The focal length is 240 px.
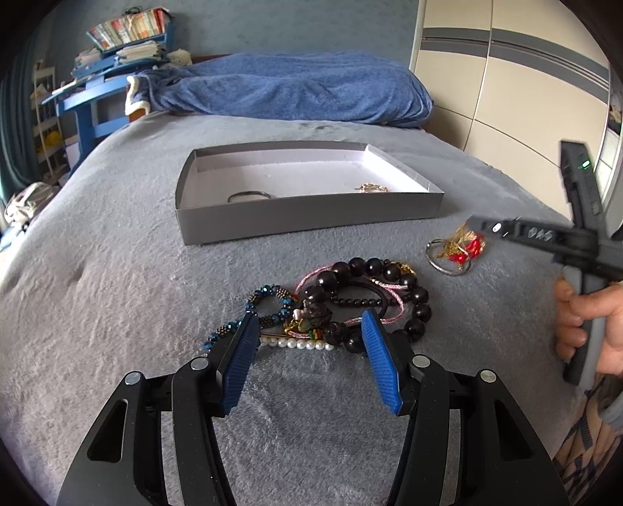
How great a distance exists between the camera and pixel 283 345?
132 mm

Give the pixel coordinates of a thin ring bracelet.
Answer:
(249, 194)

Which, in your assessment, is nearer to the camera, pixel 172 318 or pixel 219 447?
pixel 219 447

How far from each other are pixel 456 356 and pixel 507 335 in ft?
0.218

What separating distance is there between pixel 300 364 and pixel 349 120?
1.012 meters

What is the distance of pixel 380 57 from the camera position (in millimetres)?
958

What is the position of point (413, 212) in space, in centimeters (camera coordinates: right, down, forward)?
(11.7, -5.2, 25.6)

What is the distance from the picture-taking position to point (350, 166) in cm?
37.1

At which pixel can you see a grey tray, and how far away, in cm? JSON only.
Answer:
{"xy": [312, 218], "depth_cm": 21.2}

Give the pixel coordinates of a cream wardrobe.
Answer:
(506, 97)

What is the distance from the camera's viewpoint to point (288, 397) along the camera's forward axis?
0.356 ft

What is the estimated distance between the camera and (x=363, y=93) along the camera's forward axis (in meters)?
0.861

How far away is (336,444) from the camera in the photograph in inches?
3.53

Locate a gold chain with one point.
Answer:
[372, 188]

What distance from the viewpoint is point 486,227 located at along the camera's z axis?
189 mm

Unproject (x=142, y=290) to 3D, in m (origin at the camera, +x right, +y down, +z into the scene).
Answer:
(-0.127, 0.025, 0.146)

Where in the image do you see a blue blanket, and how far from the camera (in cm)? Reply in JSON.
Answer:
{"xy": [288, 90], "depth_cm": 80.8}

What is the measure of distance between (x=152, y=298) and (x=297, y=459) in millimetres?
139

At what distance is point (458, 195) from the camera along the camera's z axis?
1.221ft

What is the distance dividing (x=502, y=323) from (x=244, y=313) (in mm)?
208

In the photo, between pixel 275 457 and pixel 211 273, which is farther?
pixel 211 273

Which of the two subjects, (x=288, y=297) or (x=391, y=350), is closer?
(x=391, y=350)
